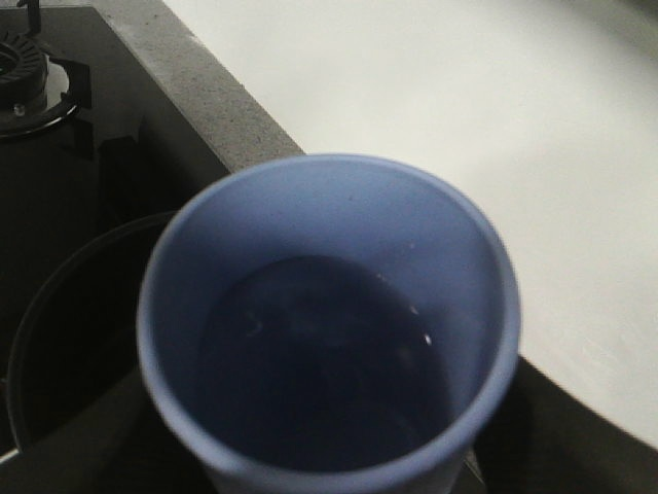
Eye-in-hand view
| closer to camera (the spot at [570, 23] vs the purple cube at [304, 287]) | Purple cube not found |
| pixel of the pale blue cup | [329, 319] |
